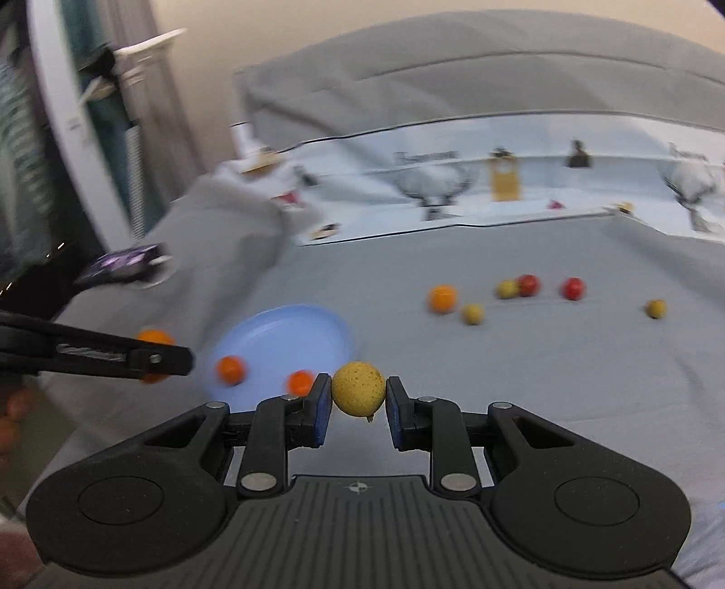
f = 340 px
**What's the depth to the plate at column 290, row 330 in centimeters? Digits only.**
46.9

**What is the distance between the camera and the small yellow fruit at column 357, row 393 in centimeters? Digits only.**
13.0

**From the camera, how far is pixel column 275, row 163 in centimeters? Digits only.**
64.4

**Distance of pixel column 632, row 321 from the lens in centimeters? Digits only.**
34.0

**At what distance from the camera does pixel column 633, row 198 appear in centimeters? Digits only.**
50.7

